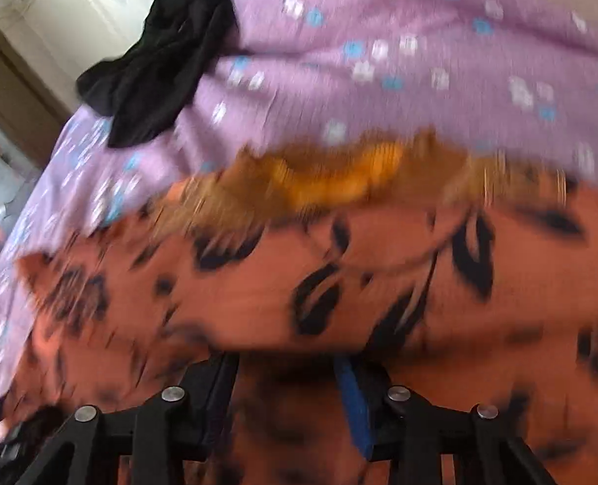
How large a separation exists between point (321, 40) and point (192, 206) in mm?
273

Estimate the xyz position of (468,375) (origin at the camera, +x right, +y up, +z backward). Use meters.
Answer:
(0.060, -0.045, -0.087)

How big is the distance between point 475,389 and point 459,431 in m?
0.029

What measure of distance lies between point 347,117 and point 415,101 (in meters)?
0.057

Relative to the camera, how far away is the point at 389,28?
0.267m

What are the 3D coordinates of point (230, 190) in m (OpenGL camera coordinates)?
(-0.039, 0.030, -0.171)

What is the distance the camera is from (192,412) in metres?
0.068

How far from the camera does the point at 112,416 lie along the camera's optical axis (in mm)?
63

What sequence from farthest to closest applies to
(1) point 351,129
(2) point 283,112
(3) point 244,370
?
(2) point 283,112
(1) point 351,129
(3) point 244,370

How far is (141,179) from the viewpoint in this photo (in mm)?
245

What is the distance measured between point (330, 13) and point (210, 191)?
0.286m

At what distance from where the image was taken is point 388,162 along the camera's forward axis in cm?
15.4

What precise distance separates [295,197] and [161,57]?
1.078 feet

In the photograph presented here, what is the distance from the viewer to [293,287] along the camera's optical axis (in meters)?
0.107

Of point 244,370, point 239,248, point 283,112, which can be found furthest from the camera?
point 283,112

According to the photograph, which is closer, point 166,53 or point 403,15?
point 403,15

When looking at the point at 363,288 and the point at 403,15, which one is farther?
the point at 403,15

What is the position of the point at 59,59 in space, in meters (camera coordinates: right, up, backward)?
(-0.826, 0.666, -0.662)

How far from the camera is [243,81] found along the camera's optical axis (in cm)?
28.5

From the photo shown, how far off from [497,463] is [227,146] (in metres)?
0.246

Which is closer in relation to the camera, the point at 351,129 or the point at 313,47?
the point at 351,129

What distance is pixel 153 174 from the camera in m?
0.241

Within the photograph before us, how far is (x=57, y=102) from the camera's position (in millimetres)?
732
